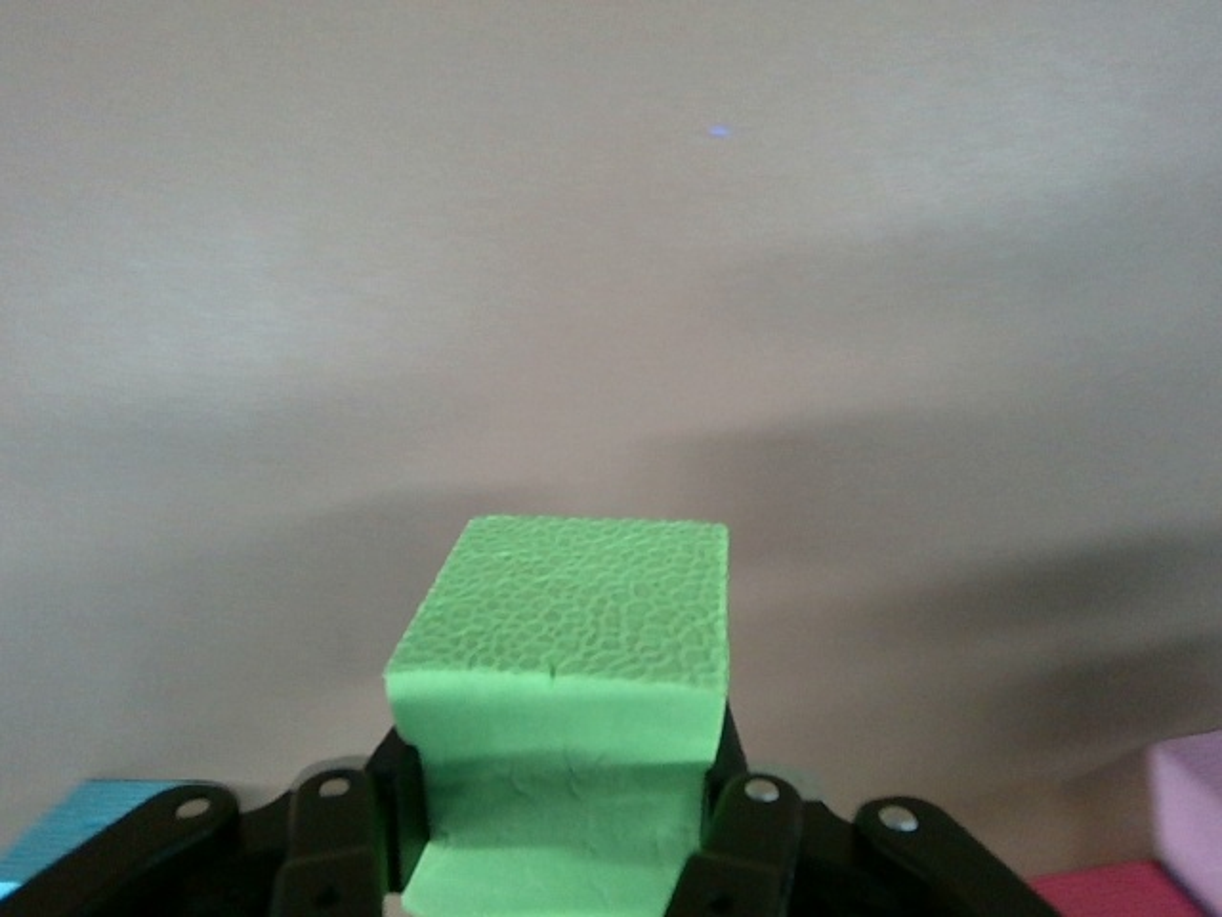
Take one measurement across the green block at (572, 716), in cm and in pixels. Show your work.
Real size: about 5.6 cm
Edge pixels: (394, 716), (722, 716)
Size in the image = 722 - 394 = 328 px
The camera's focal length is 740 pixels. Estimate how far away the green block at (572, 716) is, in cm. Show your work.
Distance from the camera = focal length * real size / size in the image = 740 * 5.6 / 328 = 12.6 cm
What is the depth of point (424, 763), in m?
0.13
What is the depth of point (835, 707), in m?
0.32
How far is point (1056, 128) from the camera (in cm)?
26.8
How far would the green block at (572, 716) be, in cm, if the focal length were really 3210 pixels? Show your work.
Distance from the camera = focal length * real size / size in the image = 3210 * 5.6 / 328 = 54.8 cm
